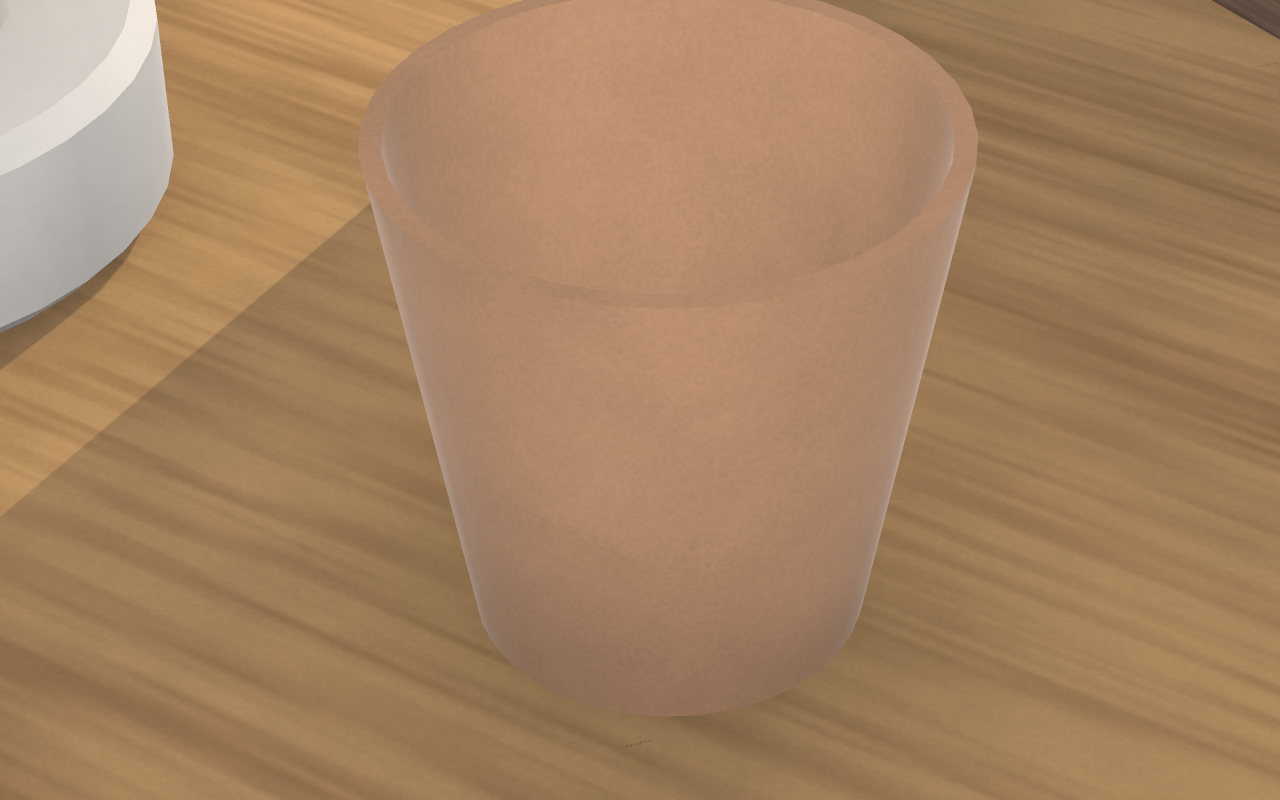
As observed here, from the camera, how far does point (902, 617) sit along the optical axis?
0.42 metres

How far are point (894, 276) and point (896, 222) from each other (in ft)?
0.14

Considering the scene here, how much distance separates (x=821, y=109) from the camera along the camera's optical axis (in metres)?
0.41

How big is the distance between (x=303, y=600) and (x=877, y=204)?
10.0 centimetres

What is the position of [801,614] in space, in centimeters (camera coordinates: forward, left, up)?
(40.2, -2.2, -2.9)

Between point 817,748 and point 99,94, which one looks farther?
point 99,94

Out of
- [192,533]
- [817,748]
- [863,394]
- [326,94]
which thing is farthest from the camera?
[326,94]

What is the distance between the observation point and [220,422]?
463 mm

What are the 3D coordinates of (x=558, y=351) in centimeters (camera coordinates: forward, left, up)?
(36.2, 1.0, 0.6)

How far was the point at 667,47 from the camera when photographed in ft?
1.37

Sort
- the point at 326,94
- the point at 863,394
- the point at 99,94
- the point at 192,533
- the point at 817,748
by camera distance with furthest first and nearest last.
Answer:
the point at 326,94, the point at 99,94, the point at 192,533, the point at 817,748, the point at 863,394

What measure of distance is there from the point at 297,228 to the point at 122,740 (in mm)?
127

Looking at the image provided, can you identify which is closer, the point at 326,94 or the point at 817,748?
the point at 817,748

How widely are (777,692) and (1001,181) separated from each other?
13.8 centimetres

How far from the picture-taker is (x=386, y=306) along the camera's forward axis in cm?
48.8

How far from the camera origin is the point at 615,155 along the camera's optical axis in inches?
16.73

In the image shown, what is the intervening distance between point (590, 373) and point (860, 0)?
0.22 m

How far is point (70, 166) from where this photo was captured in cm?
47.4

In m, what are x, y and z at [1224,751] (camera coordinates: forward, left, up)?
(0.402, -0.079, -0.047)

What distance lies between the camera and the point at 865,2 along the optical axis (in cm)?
56.7

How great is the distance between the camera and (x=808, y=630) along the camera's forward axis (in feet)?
1.33

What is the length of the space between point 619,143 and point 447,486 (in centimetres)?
5.7
